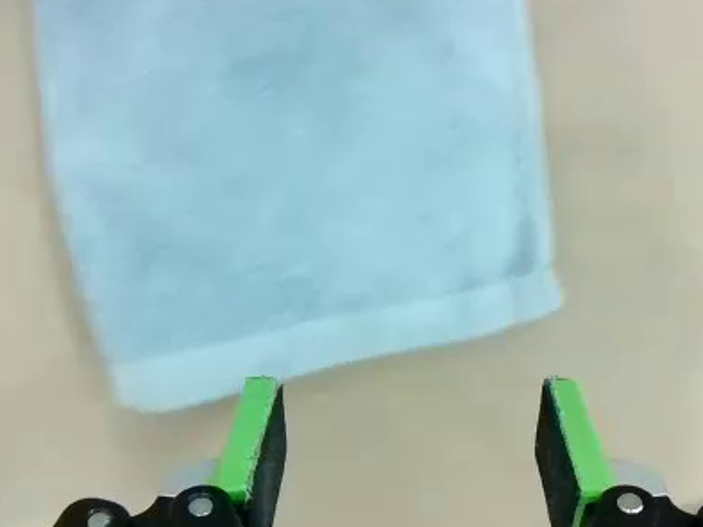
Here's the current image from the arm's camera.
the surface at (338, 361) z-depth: 0.25 metres
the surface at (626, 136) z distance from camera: 0.25 metres
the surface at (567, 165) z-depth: 0.25 metres
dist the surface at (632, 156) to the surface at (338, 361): 0.15 metres
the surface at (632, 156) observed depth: 0.25 metres
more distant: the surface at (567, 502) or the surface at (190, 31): The surface at (190, 31)
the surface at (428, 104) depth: 0.23 metres
